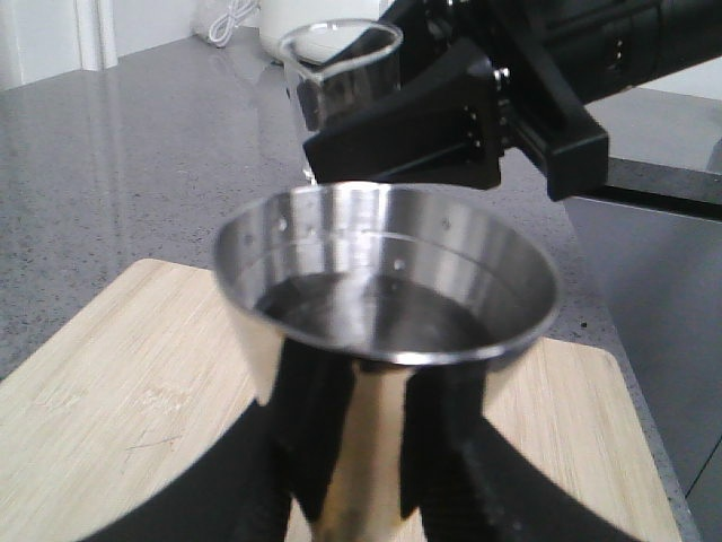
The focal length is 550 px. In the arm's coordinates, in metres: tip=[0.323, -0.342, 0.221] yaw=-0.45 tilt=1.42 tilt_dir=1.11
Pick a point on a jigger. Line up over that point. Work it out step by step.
Jigger: at (377, 296)
Where the gripper would land: (359, 406)
Offset right in the image ≈ 0.001 m
Offset up in the image ≈ 0.004 m
Image right, in the arm's axes = (cos(yaw), sin(yaw)) = (cos(-0.45), sin(-0.45)) = (0.900, -0.435)
Image up, in the arm's axes = (-sin(yaw), cos(yaw)) = (0.435, 0.900)
Move = offset right * image right + offset up * image up = 0.001 * (0.900, -0.435) + 0.004 * (0.435, 0.900) = (0.003, 0.003) m
Goal = tip + move = (0.323, -0.342) + (0.003, 0.003) = (0.326, -0.339) m
Length of the move = sqrt(0.003^2 + 0.003^2) = 0.004 m
Lined up to begin with (within 0.02 m)? 0.004 < 0.02, so yes
